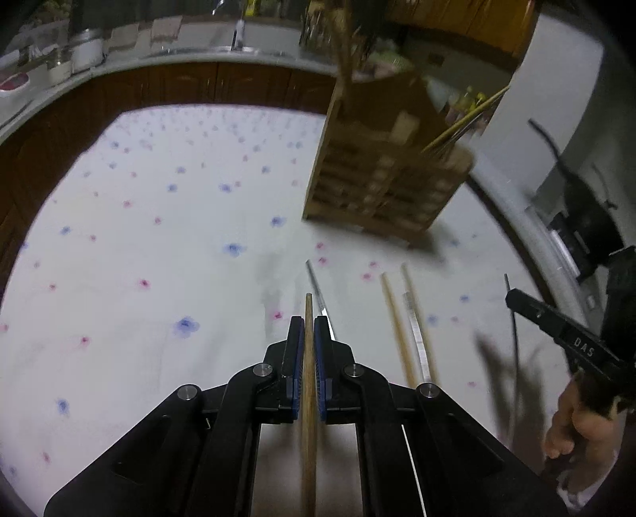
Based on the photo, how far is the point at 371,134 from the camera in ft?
0.591

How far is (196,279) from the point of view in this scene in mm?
186

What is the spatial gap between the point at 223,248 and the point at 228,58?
3.649ft

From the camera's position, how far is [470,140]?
73.3 centimetres

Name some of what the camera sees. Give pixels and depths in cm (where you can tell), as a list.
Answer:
- flowered tablecloth [159, 239]: 19.9 cm
- wooden chopstick [308, 398]

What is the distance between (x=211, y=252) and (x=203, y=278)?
0.028 meters

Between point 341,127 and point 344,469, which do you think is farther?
point 341,127

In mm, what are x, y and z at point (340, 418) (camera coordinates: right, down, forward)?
(11, 51, 68)

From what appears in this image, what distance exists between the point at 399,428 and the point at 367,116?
0.257m

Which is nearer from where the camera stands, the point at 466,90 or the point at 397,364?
the point at 397,364

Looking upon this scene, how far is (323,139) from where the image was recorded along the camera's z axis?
191mm

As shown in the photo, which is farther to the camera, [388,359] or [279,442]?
[388,359]

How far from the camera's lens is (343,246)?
9.86 inches

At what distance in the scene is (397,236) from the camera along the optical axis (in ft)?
0.886

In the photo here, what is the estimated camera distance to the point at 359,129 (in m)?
0.178

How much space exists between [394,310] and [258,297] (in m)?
0.123

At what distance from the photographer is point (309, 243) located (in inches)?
9.47

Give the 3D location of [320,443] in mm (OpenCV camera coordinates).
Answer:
(10, 123, 132)
